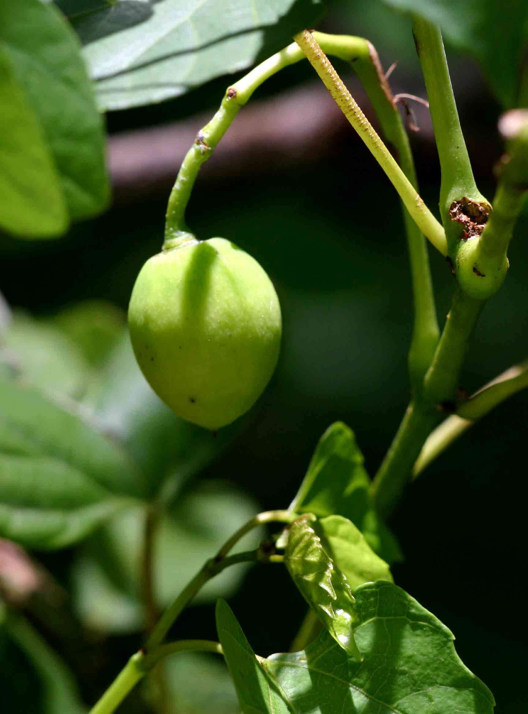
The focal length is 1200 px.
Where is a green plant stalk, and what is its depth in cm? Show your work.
Location: (413, 233)
Edges: (368, 41), (419, 390)
Apparent size = √((419 - 368)² + (390 - 41)²) = 353 px
True size ≈ 5.3 cm
Distance = focal length × true size / apparent size = 1200 × 5.3 / 353 = 18.0 cm
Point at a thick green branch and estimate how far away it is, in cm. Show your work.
Location: (444, 128)
Edges: (421, 17), (455, 248)
Apparent size = √((455 - 421)² + (248 - 17)²) = 233 px
True size ≈ 3.1 cm
Distance = focal length × true size / apparent size = 1200 × 3.1 / 233 = 16.0 cm
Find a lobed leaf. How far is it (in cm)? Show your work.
Location: (343, 490)
Edges: (318, 444), (388, 563)
Apparent size = √((388 - 318)² + (563 - 444)²) = 138 px
True size ≈ 2.2 cm
Distance = focal length × true size / apparent size = 1200 × 2.2 / 138 = 19.1 cm
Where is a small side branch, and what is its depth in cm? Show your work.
Location: (373, 141)
Edges: (300, 34), (446, 253)
Apparent size = √((446 - 300)² + (253 - 34)²) = 263 px
True size ≈ 3.6 cm
Distance = focal length × true size / apparent size = 1200 × 3.6 / 263 = 16.4 cm
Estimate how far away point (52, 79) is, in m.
0.161
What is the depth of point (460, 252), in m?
0.162
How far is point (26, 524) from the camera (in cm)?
21.3
